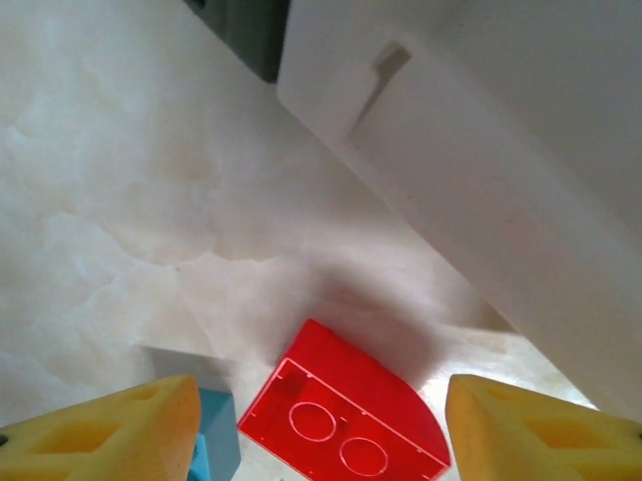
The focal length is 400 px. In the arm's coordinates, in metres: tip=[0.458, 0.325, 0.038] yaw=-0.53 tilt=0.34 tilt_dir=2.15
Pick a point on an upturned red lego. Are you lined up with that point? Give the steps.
Upturned red lego: at (371, 406)
Where the gripper would land: (335, 369)
Error right in the image ≈ 0.010 m
Error up in the image ≈ -0.007 m
Image right, in the arm's axes = (cos(yaw), sin(yaw)) = (cos(-0.53), sin(-0.53)) = (0.863, -0.506)
Image up, in the arm's axes = (-sin(yaw), cos(yaw)) = (0.506, 0.863)
Move = error right · image right + error up · image up = 0.010 · (0.863, -0.506) + (-0.007) · (0.506, 0.863) = (0.005, -0.011) m
New position = tip + move = (0.458, 0.325) + (0.005, -0.011) = (0.463, 0.314) m
Distance to move = √(0.005² + (-0.011)²) = 0.012 m
Lined up (within 0.02 m)? 0.012 < 0.02, so yes
